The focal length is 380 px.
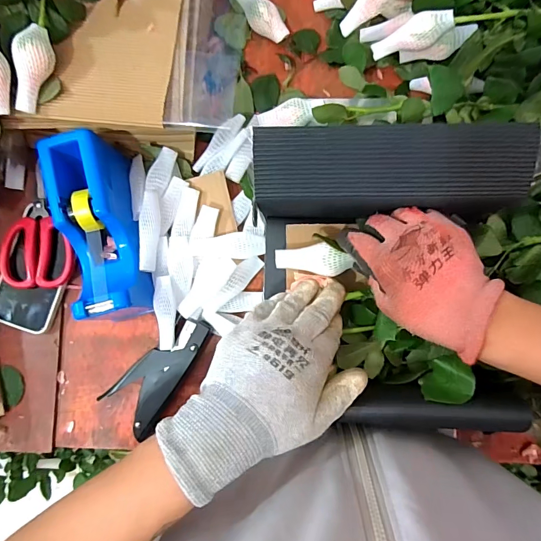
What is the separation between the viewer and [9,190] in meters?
0.502

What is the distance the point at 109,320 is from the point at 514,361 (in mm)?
430

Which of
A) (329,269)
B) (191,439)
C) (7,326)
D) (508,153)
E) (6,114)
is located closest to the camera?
(191,439)

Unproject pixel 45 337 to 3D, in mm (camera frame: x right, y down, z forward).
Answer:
(-280, 85, 474)

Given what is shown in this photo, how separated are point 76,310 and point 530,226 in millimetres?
441

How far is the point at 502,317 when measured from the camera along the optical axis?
0.254 meters

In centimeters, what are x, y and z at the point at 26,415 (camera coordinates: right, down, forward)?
(-30.2, 18.1, 46.9)

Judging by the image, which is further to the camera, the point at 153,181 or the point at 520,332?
the point at 153,181

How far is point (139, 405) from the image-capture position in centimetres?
44.3

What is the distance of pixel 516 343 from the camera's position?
0.252 metres

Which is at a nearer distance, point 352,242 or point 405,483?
point 405,483

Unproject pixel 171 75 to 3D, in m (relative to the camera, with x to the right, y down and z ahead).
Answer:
(-0.101, -0.201, 0.398)

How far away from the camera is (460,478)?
10.30 inches

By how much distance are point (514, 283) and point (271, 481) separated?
0.871 ft

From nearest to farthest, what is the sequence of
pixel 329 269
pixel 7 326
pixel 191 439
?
1. pixel 191 439
2. pixel 329 269
3. pixel 7 326

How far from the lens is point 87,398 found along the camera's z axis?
1.541 feet

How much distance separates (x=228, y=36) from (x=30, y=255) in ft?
1.232

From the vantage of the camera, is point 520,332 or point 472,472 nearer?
point 520,332

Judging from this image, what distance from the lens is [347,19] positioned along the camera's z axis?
41.3 centimetres

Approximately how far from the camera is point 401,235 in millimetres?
282

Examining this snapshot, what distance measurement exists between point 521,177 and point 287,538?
0.295 meters

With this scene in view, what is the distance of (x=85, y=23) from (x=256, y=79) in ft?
0.644

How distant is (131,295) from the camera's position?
0.388m
